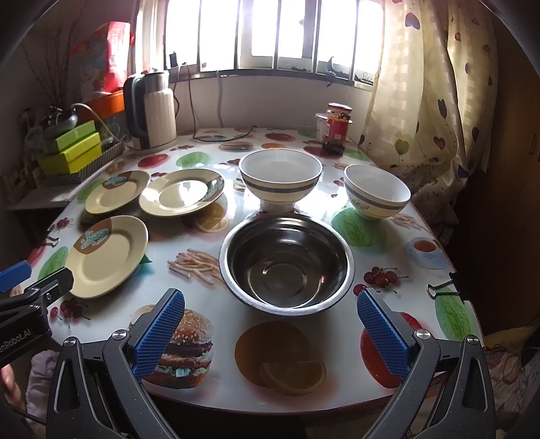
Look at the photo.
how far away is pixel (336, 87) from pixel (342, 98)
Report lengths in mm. Approximately 48 millimeters
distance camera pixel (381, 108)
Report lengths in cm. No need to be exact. Approximately 52 centimeters
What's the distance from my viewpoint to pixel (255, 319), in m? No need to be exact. Approximately 0.18 meters
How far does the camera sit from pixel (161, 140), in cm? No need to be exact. Approximately 49 centimeters
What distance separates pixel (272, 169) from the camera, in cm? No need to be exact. Approximately 30 centimeters
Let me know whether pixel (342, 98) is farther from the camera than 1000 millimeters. No
